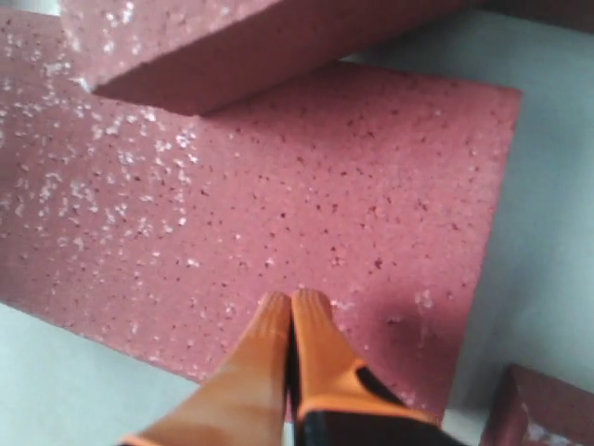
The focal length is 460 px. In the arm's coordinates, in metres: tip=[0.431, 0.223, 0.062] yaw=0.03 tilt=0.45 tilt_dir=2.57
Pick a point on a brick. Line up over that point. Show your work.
Brick: pixel (347, 183)
Going straight down, the gripper lands at: (328, 291)
Gap right in the picture ≈ 0.004 m
Gap up in the picture ≈ 0.036 m
Picture right, in the arm's axes = (cos(yaw), sin(yaw)) = (cos(0.03), sin(0.03)) = (1.000, 0.030)
Picture up, in the arm's axes = (-sin(yaw), cos(yaw)) = (-0.030, 1.000)
Move = gap right * picture right + gap up * picture up = 0.004 * (1.000, 0.030) + 0.036 * (-0.030, 1.000) = (0.003, 0.036) m
New position = tip + move = (0.431, 0.223) + (0.003, 0.036) = (0.434, 0.259) m
Distance to move = sqrt(0.003^2 + 0.036^2) = 0.036 m
Already lined up (within 0.02 m)? 0.036 >= 0.02, so no
